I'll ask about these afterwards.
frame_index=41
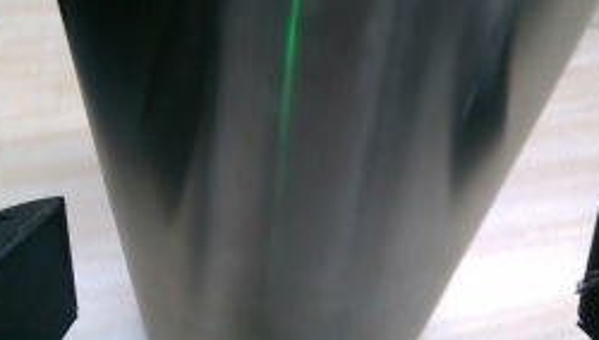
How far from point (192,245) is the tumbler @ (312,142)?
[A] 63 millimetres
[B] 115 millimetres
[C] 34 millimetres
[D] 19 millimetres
C
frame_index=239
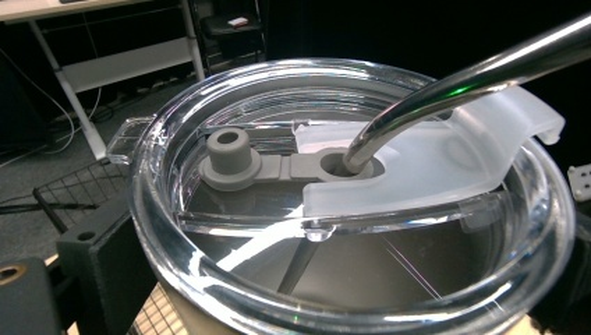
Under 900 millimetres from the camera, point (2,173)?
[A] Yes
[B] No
B
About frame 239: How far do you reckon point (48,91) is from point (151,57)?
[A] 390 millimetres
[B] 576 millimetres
B
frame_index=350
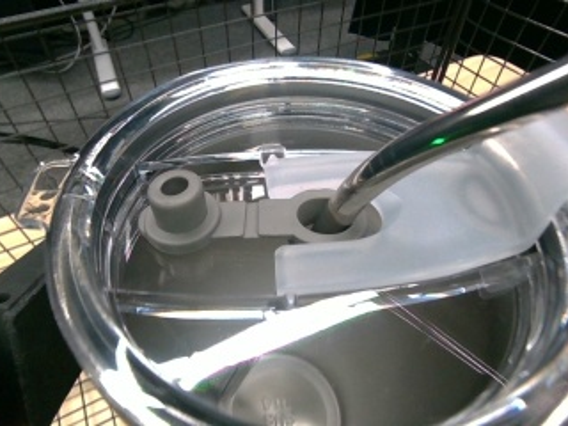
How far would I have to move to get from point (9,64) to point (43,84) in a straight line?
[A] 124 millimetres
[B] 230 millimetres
B
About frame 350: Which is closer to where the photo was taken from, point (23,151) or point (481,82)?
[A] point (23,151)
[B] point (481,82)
B
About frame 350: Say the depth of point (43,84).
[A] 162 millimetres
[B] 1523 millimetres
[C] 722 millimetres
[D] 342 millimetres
B
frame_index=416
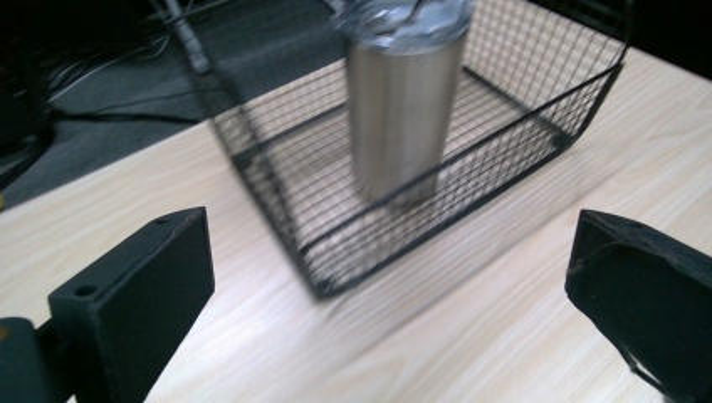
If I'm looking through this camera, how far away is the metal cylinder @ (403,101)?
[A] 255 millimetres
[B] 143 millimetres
A
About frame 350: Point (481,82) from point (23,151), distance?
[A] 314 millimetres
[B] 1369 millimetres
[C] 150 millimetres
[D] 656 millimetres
B
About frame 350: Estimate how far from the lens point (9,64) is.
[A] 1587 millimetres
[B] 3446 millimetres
A
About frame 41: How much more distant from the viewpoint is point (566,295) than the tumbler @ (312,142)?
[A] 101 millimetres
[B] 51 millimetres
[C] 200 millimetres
A
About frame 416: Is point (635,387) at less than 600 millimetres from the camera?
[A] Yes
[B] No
A
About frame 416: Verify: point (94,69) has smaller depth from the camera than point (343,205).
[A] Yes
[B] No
B
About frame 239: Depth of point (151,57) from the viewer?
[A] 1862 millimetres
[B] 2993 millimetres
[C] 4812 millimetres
A
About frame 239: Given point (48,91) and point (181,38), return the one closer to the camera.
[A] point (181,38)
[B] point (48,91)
B
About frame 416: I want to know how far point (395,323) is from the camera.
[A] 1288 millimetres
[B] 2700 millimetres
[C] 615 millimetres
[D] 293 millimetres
D
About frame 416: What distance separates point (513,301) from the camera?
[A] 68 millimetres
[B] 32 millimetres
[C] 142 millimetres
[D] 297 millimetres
D
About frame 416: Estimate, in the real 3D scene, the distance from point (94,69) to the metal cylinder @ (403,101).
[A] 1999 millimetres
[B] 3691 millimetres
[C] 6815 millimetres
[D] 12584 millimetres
A
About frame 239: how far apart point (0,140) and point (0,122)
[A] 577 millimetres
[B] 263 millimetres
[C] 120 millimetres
C
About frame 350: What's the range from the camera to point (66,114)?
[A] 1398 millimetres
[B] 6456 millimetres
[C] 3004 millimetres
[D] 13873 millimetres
A
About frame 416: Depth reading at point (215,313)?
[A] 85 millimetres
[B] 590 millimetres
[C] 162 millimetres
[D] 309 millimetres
D
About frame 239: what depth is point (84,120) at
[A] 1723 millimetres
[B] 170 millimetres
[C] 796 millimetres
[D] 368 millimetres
A
